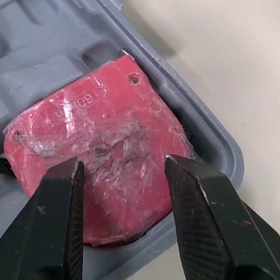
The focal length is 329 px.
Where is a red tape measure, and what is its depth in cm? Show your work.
Pixel: (105, 128)
Opposite edges: (62, 89), (145, 230)
Apparent span = √((145 − 62)² + (230 − 89)²) = 164 px
True span ≈ 5.6 cm
Distance from the camera = focal length × true span / apparent span = 329 × 5.6 / 164 = 11.2 cm
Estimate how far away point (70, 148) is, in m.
0.109
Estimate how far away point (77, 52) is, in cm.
13.4
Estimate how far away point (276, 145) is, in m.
0.119
